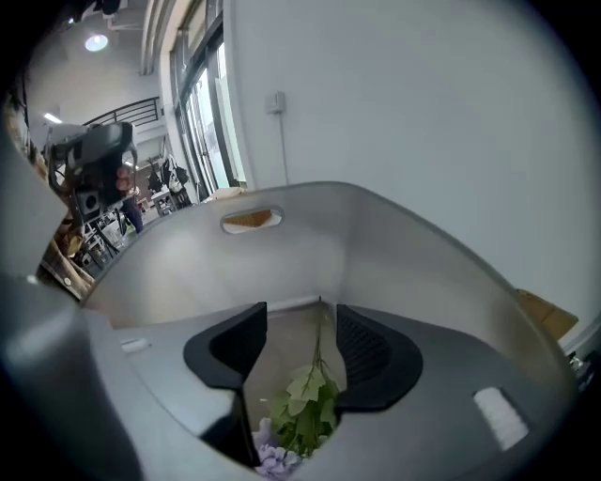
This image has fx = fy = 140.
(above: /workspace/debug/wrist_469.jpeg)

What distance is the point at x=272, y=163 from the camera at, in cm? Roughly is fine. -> About 66 cm.
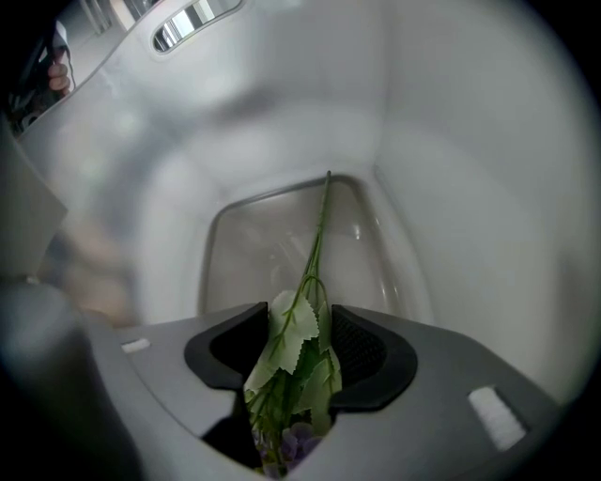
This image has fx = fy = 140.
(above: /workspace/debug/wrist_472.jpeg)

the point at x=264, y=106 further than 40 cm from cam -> nope
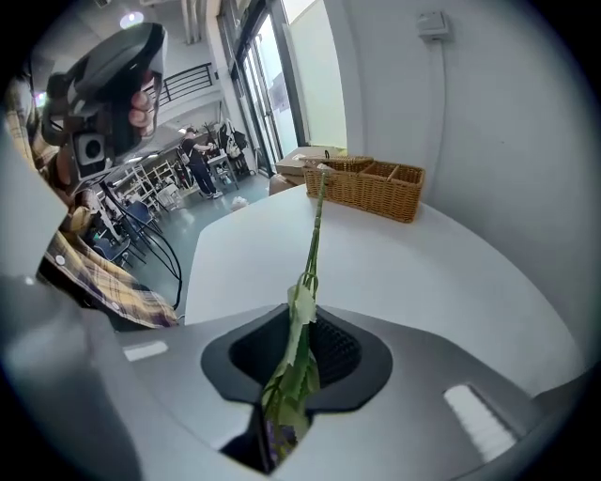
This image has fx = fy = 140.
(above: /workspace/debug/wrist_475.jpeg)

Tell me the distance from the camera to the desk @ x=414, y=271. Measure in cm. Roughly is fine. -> About 19 cm from the camera.
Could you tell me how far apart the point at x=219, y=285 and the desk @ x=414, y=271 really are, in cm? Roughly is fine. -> Roughly 35 cm in a straight line.
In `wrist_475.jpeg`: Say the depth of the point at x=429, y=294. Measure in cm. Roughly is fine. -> Around 16 cm.
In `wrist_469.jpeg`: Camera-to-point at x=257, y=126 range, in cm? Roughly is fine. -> Its depth is about 59 cm.
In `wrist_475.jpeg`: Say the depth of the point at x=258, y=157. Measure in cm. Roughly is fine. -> I'd estimate 335 cm.
